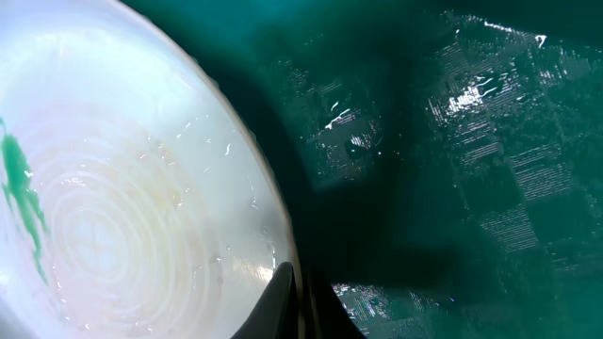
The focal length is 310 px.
Please verify whether the lens is less than 6 centimeters from pixel (442,140).
Nope.

the depth at pixel (164,159) in centimeters?
11.0 centimeters.

Which is closer to where the photo was taken from, pixel (198,153) or pixel (583,126)?
Pixel (583,126).

